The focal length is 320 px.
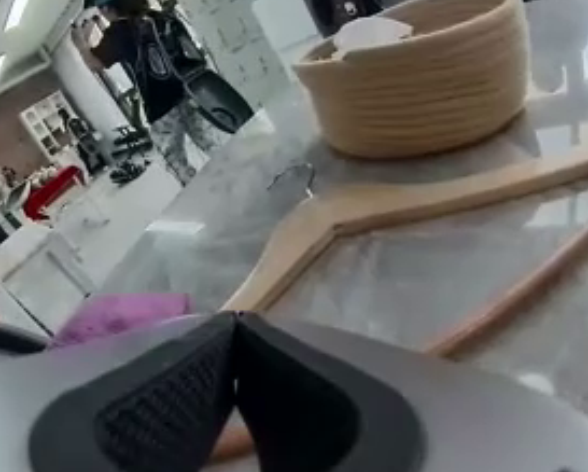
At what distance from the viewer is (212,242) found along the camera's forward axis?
0.29 meters

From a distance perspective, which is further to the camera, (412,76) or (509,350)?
(412,76)

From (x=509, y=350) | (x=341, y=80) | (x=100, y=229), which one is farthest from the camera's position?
(x=100, y=229)

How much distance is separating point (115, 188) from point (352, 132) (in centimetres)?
497.7

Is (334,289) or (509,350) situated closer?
(509,350)

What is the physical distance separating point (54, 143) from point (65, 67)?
4.225 ft

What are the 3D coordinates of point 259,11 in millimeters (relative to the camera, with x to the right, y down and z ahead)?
(-260, -2017, 2478)

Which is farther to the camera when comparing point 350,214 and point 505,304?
point 350,214

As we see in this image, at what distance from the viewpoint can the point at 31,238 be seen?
1.61 m

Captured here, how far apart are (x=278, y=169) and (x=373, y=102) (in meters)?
0.14

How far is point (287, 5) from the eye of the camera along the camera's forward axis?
232.7cm

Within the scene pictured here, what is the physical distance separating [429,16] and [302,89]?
0.970 feet

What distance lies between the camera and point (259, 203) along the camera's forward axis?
30.8 centimetres

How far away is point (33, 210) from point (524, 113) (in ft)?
12.75

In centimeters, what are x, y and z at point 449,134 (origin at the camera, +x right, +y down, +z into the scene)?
(11.5, -6.9, 22.4)

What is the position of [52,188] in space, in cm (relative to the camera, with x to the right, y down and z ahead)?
(-260.2, -40.2, 292.1)

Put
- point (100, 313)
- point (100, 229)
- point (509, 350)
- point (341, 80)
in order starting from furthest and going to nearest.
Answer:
point (100, 229) → point (341, 80) → point (100, 313) → point (509, 350)

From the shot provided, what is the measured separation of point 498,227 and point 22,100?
6089 millimetres

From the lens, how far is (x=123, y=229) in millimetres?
3111

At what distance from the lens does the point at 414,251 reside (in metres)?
0.19

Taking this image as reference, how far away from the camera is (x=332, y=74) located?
0.753 feet

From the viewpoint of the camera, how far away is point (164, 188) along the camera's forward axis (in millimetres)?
3473

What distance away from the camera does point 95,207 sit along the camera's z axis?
3.71m
